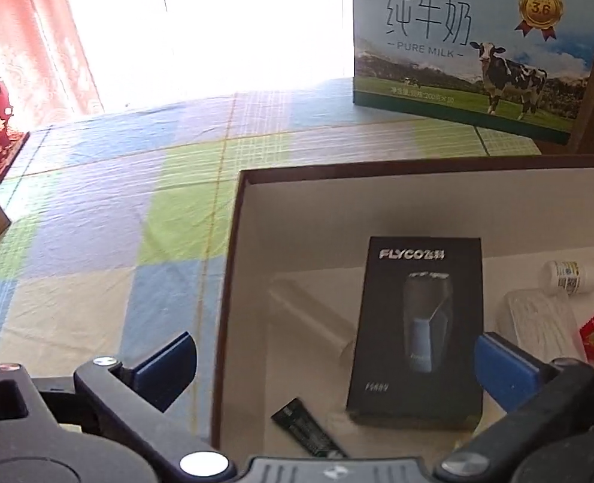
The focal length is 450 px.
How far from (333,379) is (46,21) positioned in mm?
1434

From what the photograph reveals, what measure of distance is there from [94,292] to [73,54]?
4.002 feet

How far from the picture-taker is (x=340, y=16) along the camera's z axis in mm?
1469

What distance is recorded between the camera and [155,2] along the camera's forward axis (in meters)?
1.359

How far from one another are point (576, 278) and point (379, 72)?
1.032ft

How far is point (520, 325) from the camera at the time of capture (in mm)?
293

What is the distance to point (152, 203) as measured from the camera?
1.497ft

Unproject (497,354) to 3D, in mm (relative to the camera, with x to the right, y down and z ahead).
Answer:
(57, 33, 116)

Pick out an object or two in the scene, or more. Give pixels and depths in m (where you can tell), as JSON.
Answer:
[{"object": "black FLYCO shaver carton", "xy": [420, 326], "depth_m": 0.253}, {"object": "dark green sachet", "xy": [309, 428], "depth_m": 0.284}, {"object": "small white pill bottle", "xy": [570, 277], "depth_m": 0.318}, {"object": "brown-rimmed white box", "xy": [239, 232]}, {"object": "clear plastic case", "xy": [533, 329]}, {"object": "checked tablecloth", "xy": [105, 219], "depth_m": 0.450}]

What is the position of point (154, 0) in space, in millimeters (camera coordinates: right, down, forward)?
(-515, -830, 1350)

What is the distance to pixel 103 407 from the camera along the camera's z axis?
0.079m

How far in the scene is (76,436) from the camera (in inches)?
2.56

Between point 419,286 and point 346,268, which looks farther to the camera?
point 346,268

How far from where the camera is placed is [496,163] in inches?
11.20

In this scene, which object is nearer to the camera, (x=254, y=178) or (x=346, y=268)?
(x=254, y=178)

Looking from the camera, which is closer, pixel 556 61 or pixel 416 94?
pixel 556 61

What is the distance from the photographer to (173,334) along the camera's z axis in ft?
1.163

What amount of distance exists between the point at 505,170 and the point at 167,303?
290mm
